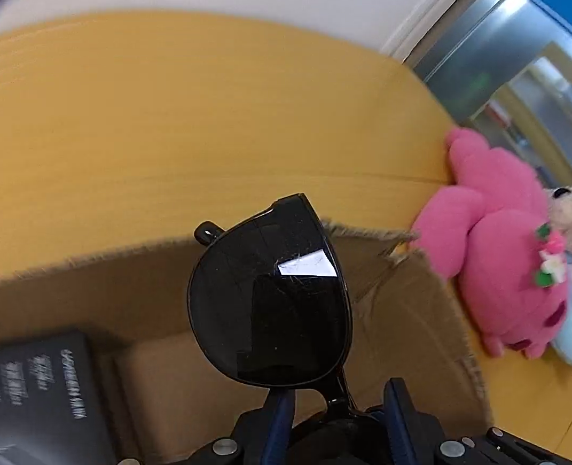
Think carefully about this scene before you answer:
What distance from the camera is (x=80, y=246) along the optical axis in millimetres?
190

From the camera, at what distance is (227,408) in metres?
0.162

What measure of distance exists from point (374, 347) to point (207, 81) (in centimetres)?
32.2

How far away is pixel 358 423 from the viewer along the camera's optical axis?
0.101 m

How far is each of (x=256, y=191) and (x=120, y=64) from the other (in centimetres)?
24.7

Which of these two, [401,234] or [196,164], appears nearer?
[401,234]

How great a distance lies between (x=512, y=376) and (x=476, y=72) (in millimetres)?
650

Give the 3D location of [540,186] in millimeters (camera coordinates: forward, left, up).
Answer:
(331, -320, 78)

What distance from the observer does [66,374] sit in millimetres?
109

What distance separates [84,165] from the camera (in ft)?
0.739

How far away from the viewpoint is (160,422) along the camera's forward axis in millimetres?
145

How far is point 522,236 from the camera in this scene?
0.233 meters

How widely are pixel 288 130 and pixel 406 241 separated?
0.644ft

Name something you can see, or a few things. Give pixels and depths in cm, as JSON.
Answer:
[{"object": "open cardboard box", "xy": [417, 302], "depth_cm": 19.9}]

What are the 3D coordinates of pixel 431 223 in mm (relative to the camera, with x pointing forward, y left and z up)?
(288, -135, 12)

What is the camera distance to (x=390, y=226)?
30.7 centimetres

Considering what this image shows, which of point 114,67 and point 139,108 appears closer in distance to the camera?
point 139,108
